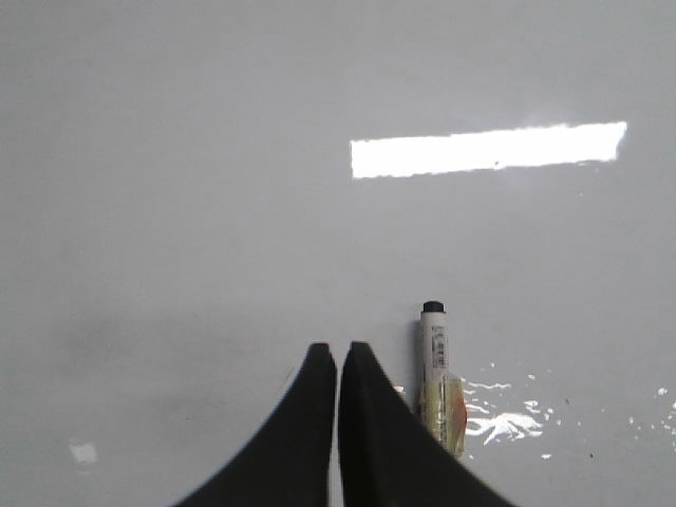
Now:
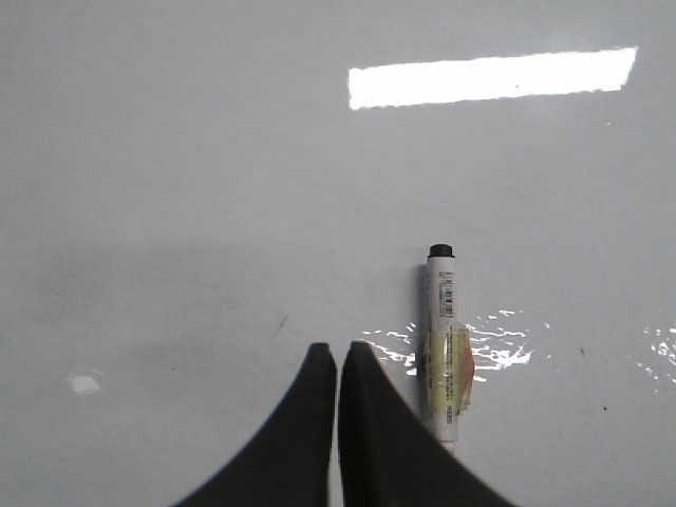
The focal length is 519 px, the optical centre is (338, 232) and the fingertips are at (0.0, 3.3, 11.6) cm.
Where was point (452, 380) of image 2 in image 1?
[445, 427]
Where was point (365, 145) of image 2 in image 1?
[365, 211]
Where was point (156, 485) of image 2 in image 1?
out of view
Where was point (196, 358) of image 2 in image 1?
[208, 408]
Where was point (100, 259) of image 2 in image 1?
[123, 316]
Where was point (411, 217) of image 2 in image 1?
[406, 277]
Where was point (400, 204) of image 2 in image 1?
[397, 265]
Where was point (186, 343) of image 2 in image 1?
[199, 394]
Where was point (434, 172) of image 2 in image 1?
[428, 237]
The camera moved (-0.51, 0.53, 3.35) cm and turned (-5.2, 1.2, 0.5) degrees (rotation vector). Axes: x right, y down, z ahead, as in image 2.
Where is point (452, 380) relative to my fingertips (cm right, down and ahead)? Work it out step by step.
Same point in image 1: (445, 427)
Lens distortion: small
With the camera's turn undone = (445, 427) rotated by (5.2, -1.2, -0.5) degrees = (432, 373)
Parallax in x = 432 - 452 = -20 px
Pixels from centre = 432 - 338 = 94 px
Depth = (focal length * move right - pixels from centre * move ahead) / parallax = (519 * (-0.51) - 94 * 3.35) / (-20) = (-264.69 - 314.9) / (-20) = -579.59 / (-20) = 29.0 cm
Right of the camera = (x - centre x) * depth / focal length = (452 - 338) * 29.0 / 519 = 6.4 cm
Down from the camera = (y - centre y) * depth / focal length = (380 - 232) * 29.0 / 519 = 8.3 cm
Offset = (right, down, depth) - fingertips = (6.4, 8.3, 29.0) - (0.0, 3.3, 11.6) = (6.4, 5.0, 17.4) cm
Between the fingers? no
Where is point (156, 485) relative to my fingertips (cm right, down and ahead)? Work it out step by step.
Same point in image 1: out of view, so can't triangulate
Depth: about 30.0 cm
Right of the camera: about -10.4 cm
Down from the camera: about 14.4 cm
Offset = (right, down, depth) - fingertips = (-10.4, 14.4, 30.0) - (0.0, 3.3, 11.6) = (-10.4, 11.1, 18.4) cm
Between the fingers? no
